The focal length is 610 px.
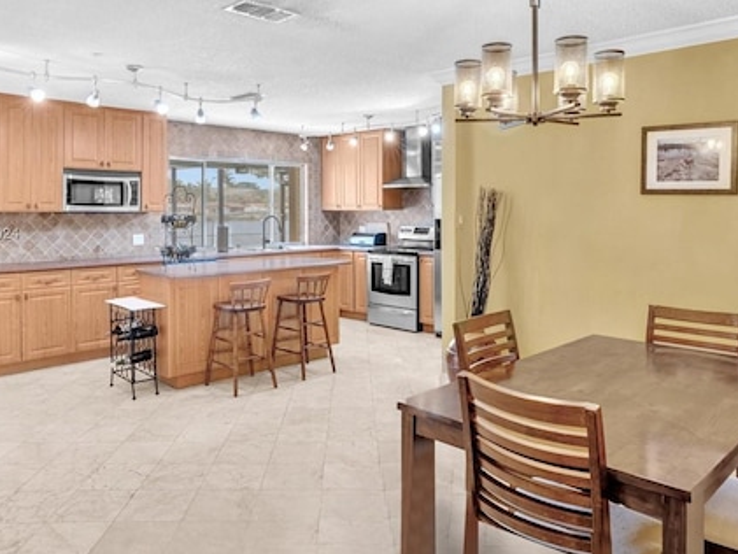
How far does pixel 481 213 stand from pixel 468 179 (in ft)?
0.94

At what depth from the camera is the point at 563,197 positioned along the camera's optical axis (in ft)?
13.5

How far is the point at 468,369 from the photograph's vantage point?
8.56 feet

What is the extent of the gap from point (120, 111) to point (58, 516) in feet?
14.0

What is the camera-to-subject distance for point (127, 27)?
3341mm

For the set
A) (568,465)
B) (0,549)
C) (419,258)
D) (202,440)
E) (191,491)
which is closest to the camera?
(568,465)

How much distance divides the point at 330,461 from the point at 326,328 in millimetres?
1953

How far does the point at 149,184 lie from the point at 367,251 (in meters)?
2.61

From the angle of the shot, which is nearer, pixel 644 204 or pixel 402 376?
pixel 644 204

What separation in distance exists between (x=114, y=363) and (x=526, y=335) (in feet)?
10.9

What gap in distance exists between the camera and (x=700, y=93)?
11.5ft

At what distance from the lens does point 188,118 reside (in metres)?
6.52

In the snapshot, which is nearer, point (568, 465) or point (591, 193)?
point (568, 465)

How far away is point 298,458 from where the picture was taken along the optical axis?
3.48m

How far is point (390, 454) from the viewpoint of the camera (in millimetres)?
3537

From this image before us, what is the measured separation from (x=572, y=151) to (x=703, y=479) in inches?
114

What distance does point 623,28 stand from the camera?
11.4 ft

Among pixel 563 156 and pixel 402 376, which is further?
pixel 402 376

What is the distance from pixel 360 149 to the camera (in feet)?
25.3

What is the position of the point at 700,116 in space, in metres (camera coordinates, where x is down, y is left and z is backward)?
(-0.94, -1.94, -3.53)

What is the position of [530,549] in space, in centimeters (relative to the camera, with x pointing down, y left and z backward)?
(113, -67, -262)

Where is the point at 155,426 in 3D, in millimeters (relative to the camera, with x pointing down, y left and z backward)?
(953, 1376, -3937)

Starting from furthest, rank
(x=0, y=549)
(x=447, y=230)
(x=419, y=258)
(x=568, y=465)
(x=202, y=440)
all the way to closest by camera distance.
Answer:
(x=419, y=258)
(x=447, y=230)
(x=202, y=440)
(x=0, y=549)
(x=568, y=465)
